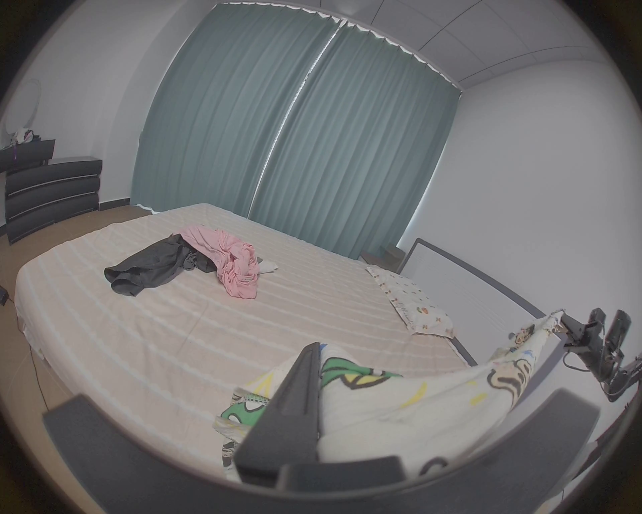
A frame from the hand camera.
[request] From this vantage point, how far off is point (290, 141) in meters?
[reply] 1.43
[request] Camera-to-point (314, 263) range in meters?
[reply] 1.11
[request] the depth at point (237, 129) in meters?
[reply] 1.32
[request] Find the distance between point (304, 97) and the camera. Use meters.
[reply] 1.27
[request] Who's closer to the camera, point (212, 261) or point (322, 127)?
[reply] point (212, 261)
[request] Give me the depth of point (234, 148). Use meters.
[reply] 1.39
